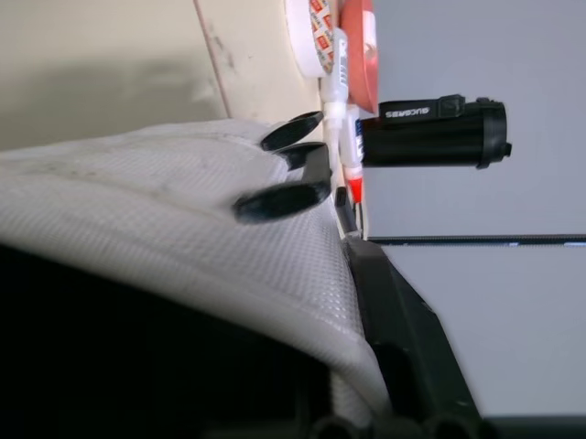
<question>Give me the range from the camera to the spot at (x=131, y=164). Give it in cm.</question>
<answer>6.7</answer>
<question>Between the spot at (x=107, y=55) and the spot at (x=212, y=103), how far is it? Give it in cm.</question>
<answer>5.8</answer>
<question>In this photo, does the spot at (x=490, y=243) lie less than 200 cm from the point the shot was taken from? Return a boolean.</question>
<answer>true</answer>
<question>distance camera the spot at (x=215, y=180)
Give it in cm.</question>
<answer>6.7</answer>
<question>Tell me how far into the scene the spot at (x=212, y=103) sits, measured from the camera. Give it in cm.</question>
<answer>15.7</answer>
